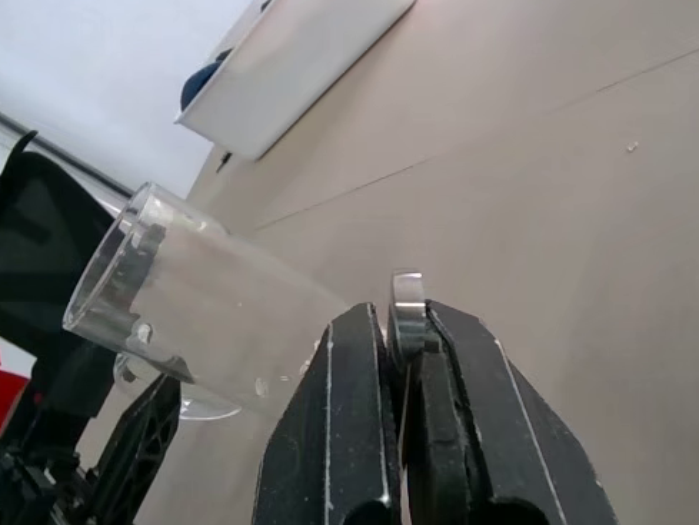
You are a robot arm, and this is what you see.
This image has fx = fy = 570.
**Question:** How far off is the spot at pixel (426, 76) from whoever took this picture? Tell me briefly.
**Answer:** Its depth is about 0.353 meters.

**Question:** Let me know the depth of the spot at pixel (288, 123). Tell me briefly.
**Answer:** The camera is 0.521 meters from the spot at pixel (288, 123).

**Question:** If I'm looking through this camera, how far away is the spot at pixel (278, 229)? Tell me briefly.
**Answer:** It's roughly 0.413 meters from the lens.

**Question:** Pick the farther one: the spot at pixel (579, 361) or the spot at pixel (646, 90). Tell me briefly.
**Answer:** The spot at pixel (646, 90).

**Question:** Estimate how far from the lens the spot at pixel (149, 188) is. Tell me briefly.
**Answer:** Approximately 0.202 meters.

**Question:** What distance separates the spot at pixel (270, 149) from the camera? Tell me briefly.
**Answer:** Maybe 0.544 meters.

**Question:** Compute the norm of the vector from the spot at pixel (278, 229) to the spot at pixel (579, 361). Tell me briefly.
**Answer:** Around 0.283 meters, point to point.

